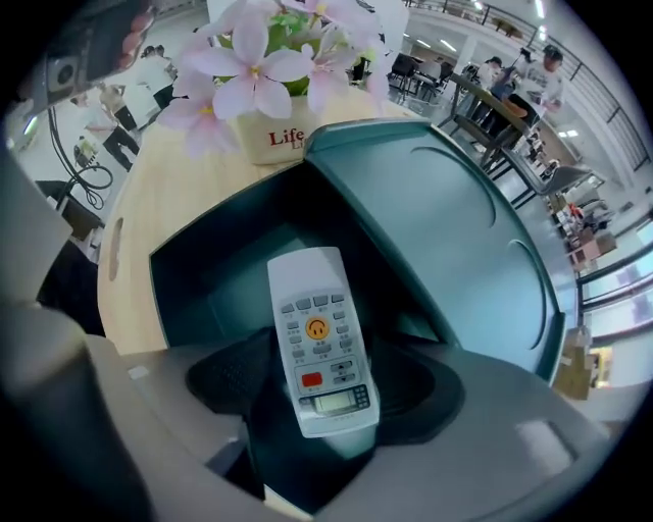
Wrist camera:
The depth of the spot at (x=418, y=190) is 0.110 m.
